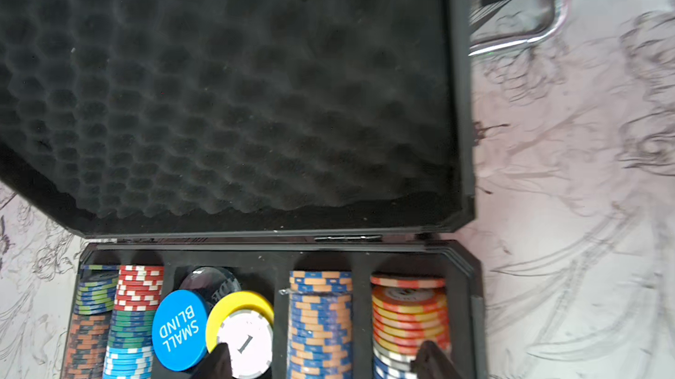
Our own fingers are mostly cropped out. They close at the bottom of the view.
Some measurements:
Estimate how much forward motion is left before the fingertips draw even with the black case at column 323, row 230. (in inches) Roughly 3.8 in ahead of the tips.
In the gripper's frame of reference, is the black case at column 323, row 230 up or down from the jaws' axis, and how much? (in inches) The gripper should go 0.8 in down.
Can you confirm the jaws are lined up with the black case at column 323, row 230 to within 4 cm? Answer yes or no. Yes.
